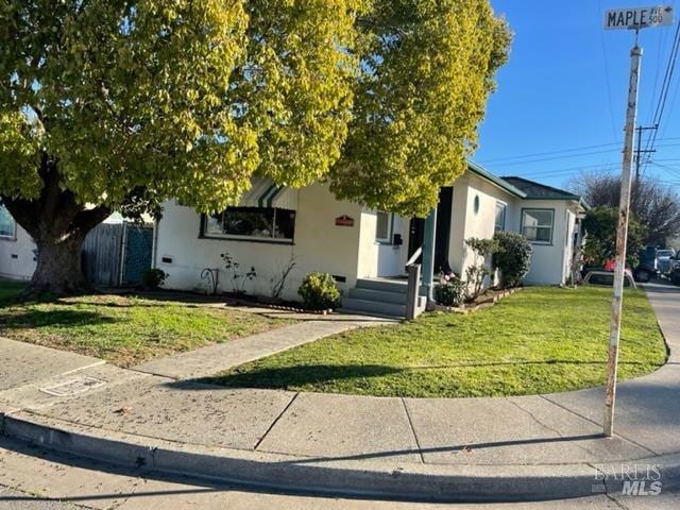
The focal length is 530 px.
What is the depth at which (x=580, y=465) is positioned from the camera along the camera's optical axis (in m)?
4.07

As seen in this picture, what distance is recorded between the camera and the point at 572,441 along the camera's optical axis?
452 cm

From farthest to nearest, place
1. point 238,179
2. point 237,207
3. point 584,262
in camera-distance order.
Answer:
point 584,262 → point 237,207 → point 238,179

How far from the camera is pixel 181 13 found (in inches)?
221

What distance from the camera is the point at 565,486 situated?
3.90 meters

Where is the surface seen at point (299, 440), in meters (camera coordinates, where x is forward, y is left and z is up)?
(4.38, 0.33, -1.52)

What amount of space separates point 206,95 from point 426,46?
4.34m

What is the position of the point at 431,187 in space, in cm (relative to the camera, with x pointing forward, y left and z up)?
(1016, -175, 128)

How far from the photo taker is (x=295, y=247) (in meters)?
12.6

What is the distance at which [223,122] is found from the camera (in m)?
6.23

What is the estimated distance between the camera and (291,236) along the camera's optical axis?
12.8 m

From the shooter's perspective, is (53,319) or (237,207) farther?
(237,207)

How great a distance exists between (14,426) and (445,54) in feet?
25.9

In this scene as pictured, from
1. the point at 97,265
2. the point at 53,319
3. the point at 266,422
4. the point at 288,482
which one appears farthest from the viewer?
the point at 97,265

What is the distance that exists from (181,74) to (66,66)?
1210 mm

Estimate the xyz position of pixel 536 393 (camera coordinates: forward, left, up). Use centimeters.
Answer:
(571, -210, -148)

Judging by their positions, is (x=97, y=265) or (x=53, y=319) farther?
(x=97, y=265)

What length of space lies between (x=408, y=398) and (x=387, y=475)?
155 cm

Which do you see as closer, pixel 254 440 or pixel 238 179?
pixel 254 440

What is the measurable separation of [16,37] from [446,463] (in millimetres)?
6351

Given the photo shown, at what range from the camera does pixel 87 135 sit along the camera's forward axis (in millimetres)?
6062

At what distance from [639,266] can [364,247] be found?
2500cm

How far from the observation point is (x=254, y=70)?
22.1ft
